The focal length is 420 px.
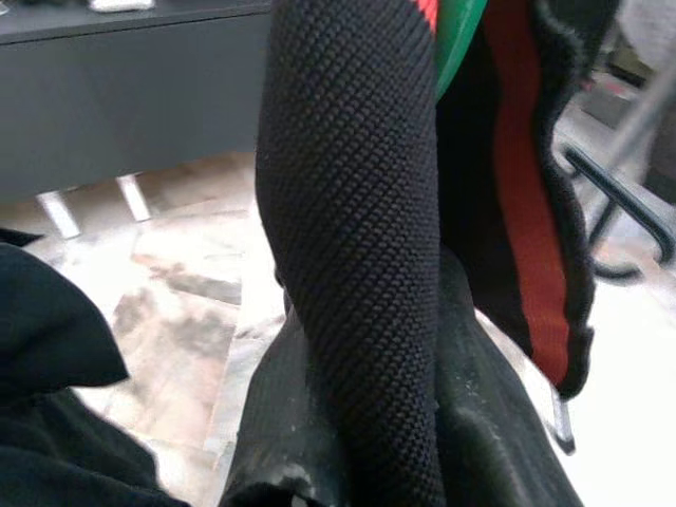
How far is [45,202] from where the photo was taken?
1.015m

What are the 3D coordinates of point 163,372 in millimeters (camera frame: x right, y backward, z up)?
(-368, -874, -245)

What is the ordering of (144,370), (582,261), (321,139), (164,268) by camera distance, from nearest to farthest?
(321,139) < (582,261) < (144,370) < (164,268)

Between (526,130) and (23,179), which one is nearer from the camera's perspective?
(526,130)

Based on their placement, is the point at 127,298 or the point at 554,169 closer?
the point at 554,169

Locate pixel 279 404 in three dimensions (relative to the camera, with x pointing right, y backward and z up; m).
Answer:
(-0.008, -0.058, -0.021)

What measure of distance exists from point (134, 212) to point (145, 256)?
0.153m

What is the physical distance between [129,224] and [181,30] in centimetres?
55.4

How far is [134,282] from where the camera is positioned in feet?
3.373

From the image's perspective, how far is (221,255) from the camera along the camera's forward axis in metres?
1.096

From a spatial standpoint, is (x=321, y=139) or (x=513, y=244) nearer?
(x=321, y=139)

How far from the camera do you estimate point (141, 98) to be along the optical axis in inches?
35.35

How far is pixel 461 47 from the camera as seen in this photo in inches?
2.43

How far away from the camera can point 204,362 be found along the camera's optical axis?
0.889 m

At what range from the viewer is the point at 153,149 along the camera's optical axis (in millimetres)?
980

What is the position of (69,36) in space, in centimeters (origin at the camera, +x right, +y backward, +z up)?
(-52.2, -80.6, 42.0)

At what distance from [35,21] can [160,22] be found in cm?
23.8

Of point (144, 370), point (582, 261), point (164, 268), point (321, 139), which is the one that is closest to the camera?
point (321, 139)

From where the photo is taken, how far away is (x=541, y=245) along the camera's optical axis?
0.257 feet

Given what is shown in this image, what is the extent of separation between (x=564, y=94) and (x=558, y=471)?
0.054 metres

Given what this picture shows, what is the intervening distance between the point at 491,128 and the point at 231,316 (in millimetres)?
955

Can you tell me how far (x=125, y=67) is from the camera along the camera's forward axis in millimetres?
855
